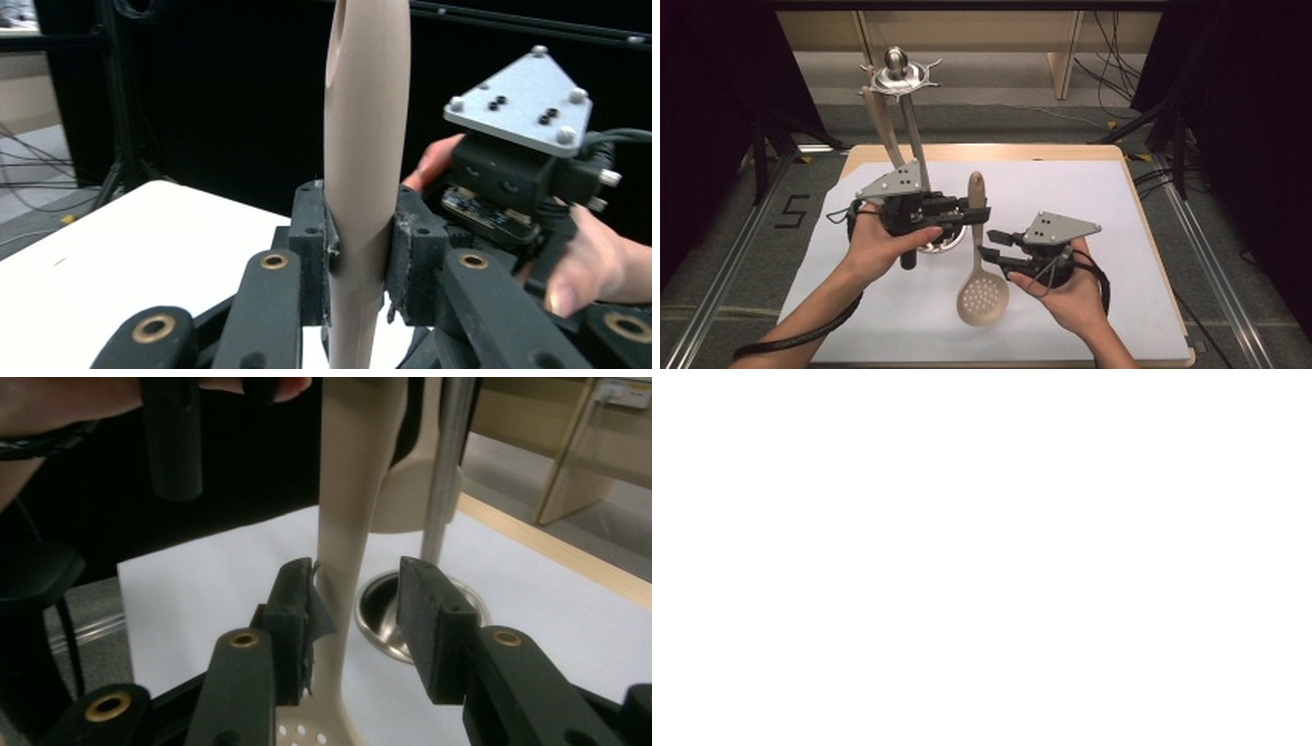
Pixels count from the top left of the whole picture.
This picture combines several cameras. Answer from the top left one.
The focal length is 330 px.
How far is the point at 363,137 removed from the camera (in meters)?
0.081

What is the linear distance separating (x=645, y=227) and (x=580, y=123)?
125.4 centimetres

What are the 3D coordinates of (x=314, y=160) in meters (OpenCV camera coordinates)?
(-0.043, -0.092, 1.269)

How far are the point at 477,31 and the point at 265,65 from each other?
26.95 inches

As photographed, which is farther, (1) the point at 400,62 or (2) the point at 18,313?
(2) the point at 18,313

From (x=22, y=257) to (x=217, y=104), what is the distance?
937mm

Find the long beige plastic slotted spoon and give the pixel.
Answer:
(362, 190)

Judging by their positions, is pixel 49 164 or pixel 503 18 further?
pixel 49 164

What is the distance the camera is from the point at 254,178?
1.392 meters

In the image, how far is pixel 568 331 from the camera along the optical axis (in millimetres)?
63

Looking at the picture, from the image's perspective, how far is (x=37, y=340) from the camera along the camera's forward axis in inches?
13.29

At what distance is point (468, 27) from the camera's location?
0.949 metres

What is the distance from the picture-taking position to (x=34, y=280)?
15.77 inches

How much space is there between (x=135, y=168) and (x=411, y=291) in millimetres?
1604

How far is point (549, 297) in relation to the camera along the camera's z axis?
0.478 feet

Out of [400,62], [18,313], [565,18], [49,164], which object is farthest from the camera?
[49,164]

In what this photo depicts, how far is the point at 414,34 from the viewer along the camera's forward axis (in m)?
0.996

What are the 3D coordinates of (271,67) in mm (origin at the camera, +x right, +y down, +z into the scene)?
(-190, -414, 1167)
